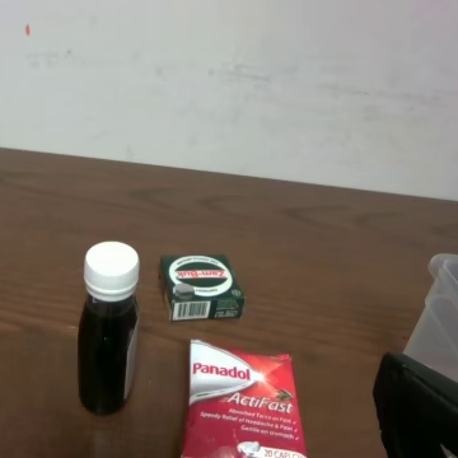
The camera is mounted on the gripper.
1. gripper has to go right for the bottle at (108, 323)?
no
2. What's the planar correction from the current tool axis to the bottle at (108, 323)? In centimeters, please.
left by 3.3 centimetres; down by 7.5 centimetres
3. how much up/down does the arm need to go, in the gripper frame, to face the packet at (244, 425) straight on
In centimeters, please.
down by 13.0 centimetres
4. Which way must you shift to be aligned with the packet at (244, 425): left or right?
right
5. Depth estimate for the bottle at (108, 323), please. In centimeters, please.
22.9 centimetres
